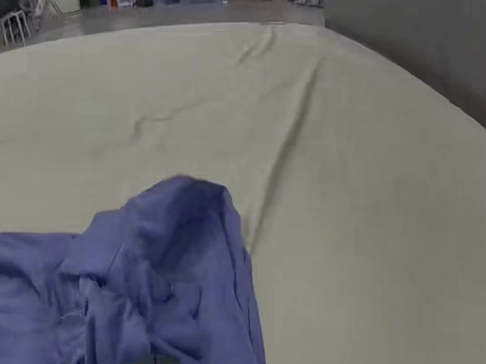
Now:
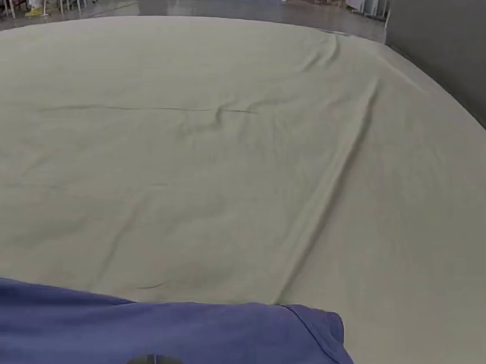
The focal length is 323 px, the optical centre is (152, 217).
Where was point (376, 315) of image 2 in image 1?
[330, 327]
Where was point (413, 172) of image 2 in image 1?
[363, 149]
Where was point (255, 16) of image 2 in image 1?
[197, 22]
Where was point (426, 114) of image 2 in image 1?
[373, 87]
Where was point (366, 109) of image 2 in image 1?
[304, 92]
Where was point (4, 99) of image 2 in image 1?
out of view
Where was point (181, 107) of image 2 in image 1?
[100, 124]
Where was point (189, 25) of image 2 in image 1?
[119, 38]
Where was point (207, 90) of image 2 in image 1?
[129, 101]
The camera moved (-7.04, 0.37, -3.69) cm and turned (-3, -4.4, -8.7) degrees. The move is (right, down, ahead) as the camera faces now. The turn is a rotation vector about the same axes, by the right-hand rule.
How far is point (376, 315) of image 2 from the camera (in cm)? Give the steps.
Match in image 1: (330, 327)
Lens distortion: too large to triangulate
Estimated depth: about 25.9 cm
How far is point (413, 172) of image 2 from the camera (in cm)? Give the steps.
Match in image 1: (363, 149)
Lens distortion: too large to triangulate
Estimated depth: about 40.6 cm
